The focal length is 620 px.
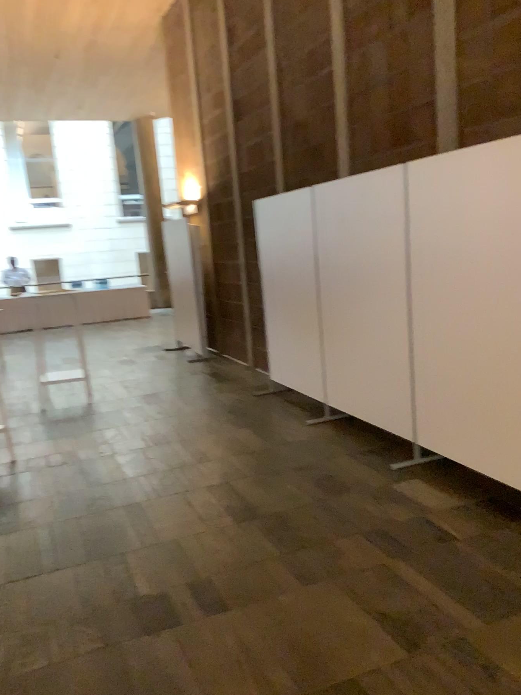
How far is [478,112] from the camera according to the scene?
3.45 metres

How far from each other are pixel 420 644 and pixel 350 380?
8.57 feet

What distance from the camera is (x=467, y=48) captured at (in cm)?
347

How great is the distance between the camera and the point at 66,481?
429 centimetres

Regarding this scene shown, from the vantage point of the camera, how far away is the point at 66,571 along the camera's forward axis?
3.08 m

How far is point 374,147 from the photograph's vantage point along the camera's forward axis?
4.43 meters

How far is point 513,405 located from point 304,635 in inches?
62.5

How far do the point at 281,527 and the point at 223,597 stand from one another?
68 centimetres

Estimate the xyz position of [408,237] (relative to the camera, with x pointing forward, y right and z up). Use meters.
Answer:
(3.81, 0.91, 0.68)

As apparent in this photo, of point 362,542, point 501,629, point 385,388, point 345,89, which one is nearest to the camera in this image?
point 501,629

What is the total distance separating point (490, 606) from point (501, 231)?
5.74 feet

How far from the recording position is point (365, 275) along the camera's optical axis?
4334mm

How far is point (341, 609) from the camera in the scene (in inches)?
101

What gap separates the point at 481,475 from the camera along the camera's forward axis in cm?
362

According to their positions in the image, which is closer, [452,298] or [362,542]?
[362,542]

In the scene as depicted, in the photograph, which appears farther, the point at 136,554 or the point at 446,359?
the point at 446,359

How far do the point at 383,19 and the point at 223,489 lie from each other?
129 inches

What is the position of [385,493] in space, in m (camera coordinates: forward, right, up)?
(3.66, 0.74, -0.86)

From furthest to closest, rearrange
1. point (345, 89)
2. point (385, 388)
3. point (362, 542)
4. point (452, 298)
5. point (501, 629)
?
point (345, 89), point (385, 388), point (452, 298), point (362, 542), point (501, 629)

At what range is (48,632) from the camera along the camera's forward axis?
102 inches

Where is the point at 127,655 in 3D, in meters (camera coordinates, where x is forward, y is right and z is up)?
(2.39, -0.51, -1.19)

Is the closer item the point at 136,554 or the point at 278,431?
the point at 136,554

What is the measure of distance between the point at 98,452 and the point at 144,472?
2.20ft
